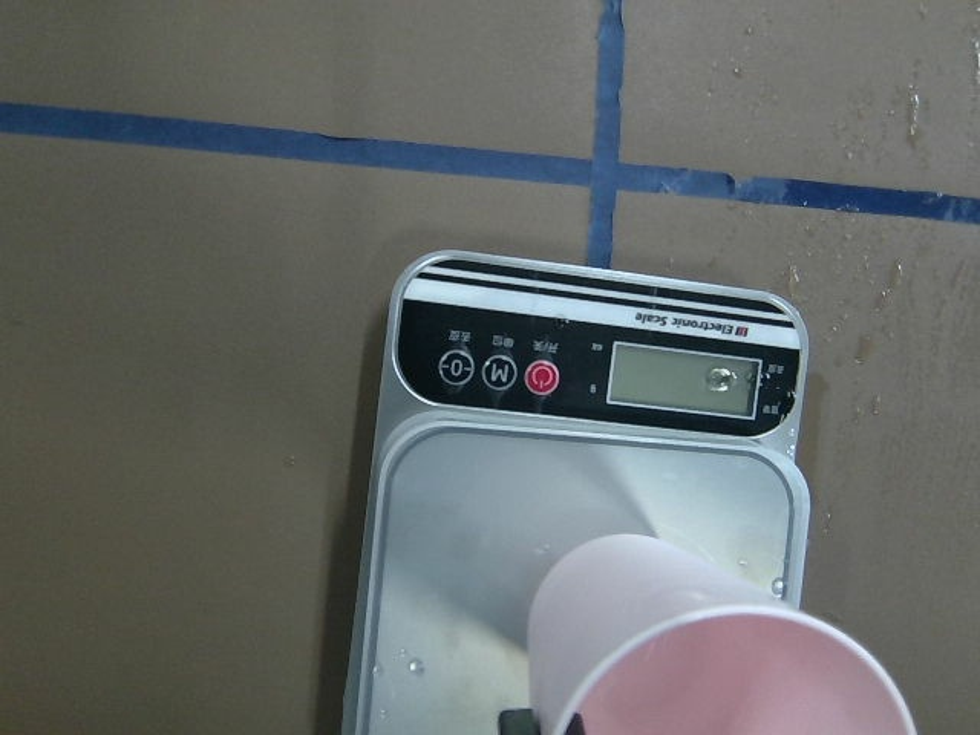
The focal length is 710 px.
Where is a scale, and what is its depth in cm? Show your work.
Position in the image: (567, 406)
Endpoints: (371, 489), (803, 538)
Size in pixels = √((803 − 371)² + (538 − 489)²) = 435 px
True size ≈ 14.5 cm
Depth = focal length × true size / size in pixels = 710 × 14.5 / 435 = 23.7 cm
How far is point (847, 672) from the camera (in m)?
0.193
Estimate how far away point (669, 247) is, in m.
0.265
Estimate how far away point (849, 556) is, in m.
0.281
